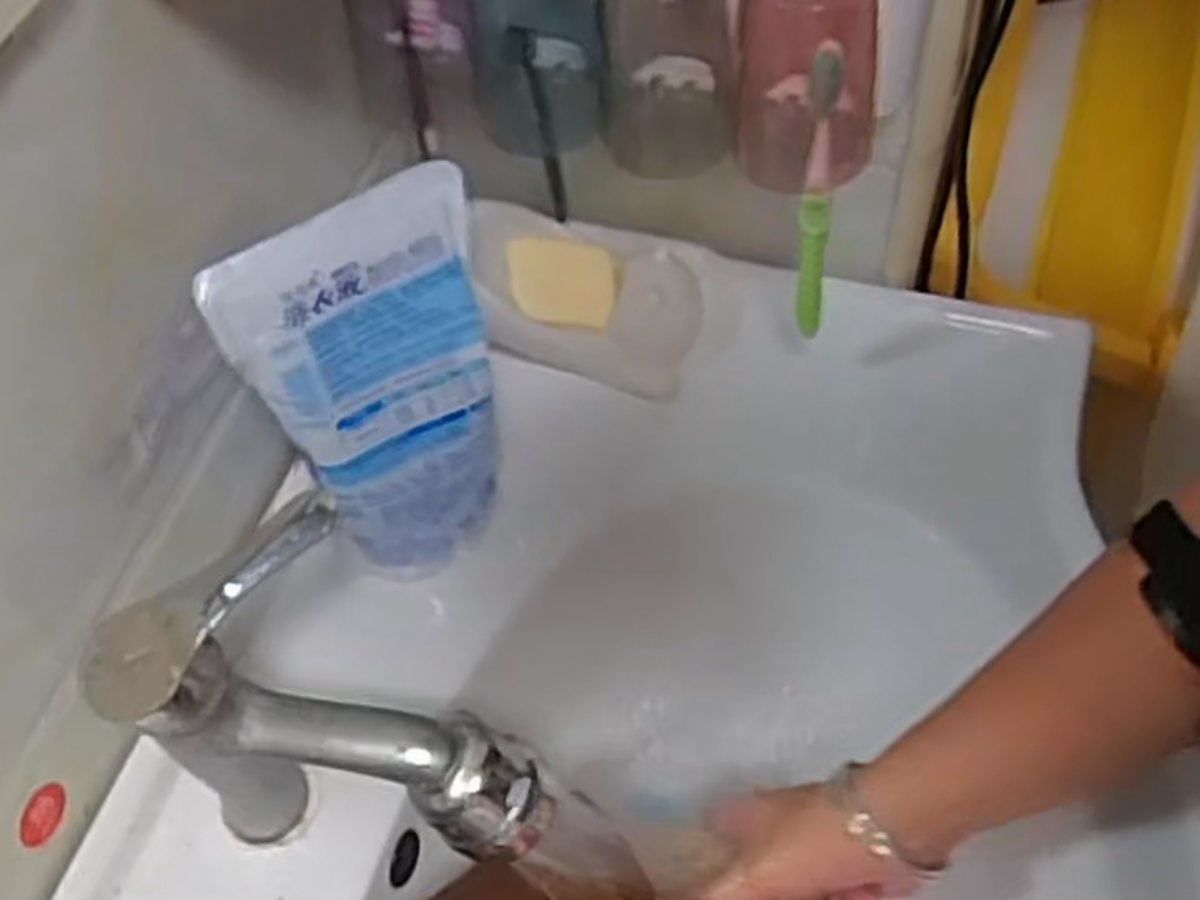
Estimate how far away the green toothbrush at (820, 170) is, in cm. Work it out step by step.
Opposite edges: (828, 41), (803, 338)
Physical size across the view ≈ 14.5 cm
Size in the image = √((828 - 803)² + (338 - 41)²) = 298 px
Focal length ≈ 1230 px
Distance = focal length × physical size / size in the image = 1230 × 14.5 / 298 = 59.8 cm
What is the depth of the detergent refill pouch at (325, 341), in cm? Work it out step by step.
Opposite edges: (314, 215), (472, 538)
Physical size across the view ≈ 17.2 cm
Size in the image = √((472 - 314)² + (538 - 215)²) = 360 px
Distance = focal length × physical size / size in the image = 1230 × 17.2 / 360 = 58.8 cm
